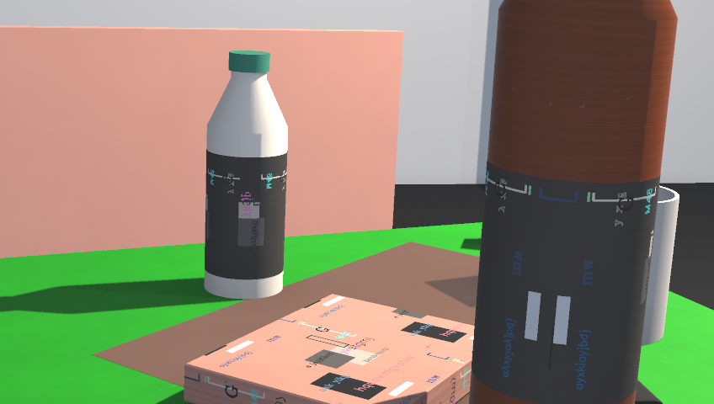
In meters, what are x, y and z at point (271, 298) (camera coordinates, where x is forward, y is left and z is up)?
(0.827, 0.064, -0.072)

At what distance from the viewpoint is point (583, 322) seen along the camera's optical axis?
0.545m

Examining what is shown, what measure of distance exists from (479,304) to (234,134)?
11.05 inches

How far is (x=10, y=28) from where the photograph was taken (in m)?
1.112

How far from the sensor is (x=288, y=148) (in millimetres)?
1273

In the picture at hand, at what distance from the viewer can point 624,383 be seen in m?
0.565

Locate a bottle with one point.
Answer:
(246, 184)

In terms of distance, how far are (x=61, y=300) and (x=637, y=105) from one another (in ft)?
1.497

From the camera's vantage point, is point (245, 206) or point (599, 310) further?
point (245, 206)

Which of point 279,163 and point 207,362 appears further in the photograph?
point 279,163

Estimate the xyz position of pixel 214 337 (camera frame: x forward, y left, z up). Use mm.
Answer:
(741, 95, -90)

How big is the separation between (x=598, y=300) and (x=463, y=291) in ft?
1.065

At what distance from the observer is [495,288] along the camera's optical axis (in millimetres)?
564

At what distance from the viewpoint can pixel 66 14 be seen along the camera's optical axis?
13.382 feet

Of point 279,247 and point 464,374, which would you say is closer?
point 464,374

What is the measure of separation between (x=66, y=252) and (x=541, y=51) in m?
0.785

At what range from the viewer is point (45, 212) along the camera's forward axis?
1170 millimetres

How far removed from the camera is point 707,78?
4.767m
